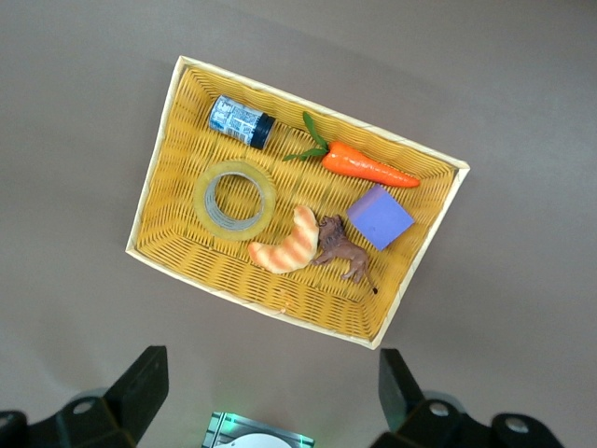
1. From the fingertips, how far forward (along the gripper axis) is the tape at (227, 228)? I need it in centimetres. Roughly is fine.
35 cm
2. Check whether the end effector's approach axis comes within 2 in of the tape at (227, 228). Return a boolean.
false
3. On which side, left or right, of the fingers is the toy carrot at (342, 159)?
right
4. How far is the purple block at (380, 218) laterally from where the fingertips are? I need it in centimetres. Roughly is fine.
12 cm to the right
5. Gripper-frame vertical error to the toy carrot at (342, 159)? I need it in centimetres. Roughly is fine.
11 cm up
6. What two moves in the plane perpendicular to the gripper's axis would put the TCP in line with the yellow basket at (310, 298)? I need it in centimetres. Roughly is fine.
3 cm to the right; 9 cm down
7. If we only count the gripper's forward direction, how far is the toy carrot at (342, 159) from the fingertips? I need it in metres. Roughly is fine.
0.33 m
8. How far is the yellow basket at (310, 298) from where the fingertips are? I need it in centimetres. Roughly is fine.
39 cm
